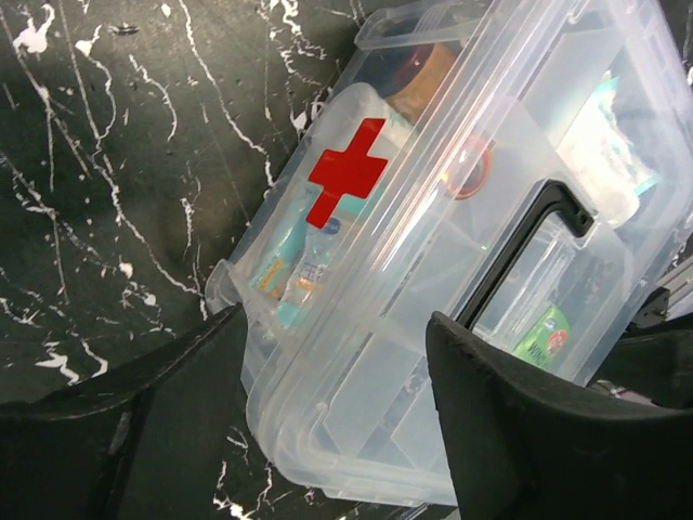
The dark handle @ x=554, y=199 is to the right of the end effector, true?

yes

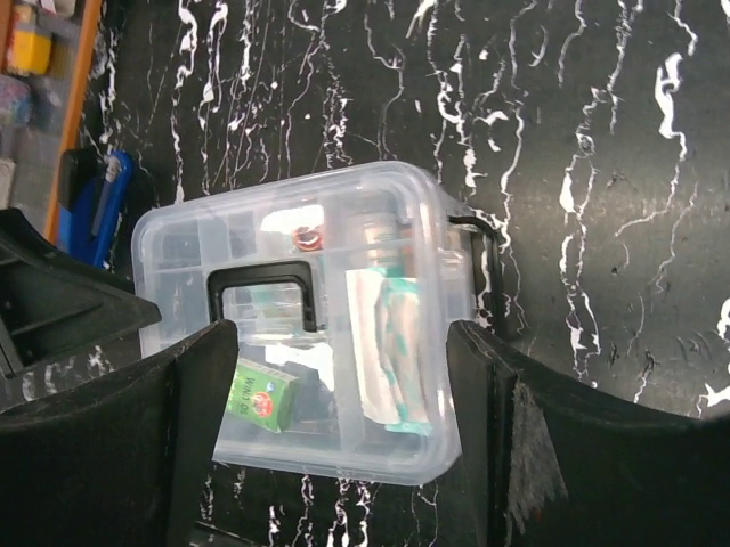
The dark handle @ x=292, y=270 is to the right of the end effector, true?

no

